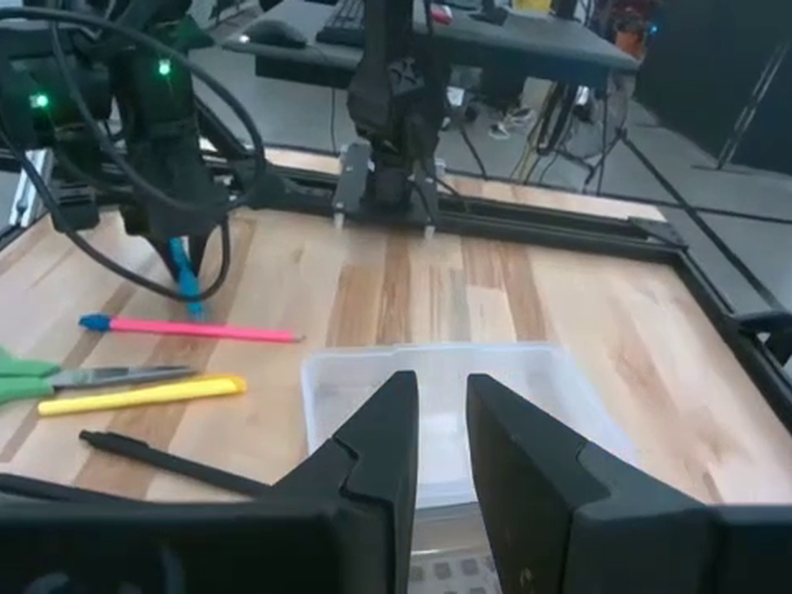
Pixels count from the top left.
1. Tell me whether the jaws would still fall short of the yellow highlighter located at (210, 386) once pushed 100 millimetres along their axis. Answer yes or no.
Yes
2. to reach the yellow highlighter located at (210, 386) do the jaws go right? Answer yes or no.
No
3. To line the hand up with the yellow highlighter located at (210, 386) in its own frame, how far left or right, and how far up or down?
Left by 146 millimetres / down by 142 millimetres
